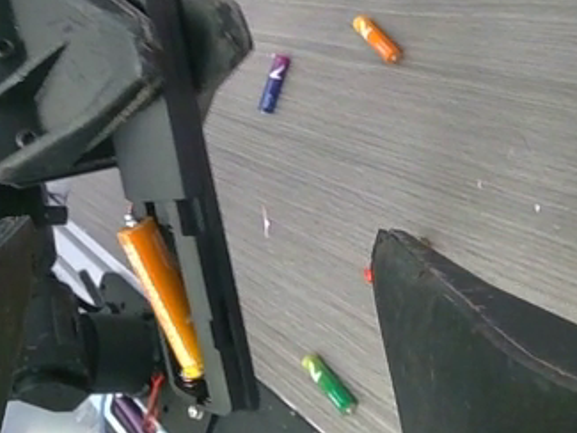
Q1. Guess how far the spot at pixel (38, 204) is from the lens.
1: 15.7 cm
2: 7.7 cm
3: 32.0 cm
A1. 3

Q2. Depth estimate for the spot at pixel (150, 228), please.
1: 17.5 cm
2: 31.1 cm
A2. 1

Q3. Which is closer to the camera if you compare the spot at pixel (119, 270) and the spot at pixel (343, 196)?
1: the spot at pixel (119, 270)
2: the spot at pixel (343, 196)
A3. 2

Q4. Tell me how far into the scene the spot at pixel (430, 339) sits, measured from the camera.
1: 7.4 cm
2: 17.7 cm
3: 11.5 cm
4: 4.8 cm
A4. 3

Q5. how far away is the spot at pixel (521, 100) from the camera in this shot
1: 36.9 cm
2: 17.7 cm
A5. 1

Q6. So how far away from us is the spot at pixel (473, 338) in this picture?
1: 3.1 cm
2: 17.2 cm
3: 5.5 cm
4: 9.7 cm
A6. 4

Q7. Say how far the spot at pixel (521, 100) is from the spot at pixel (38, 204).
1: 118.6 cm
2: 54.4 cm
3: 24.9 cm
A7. 3

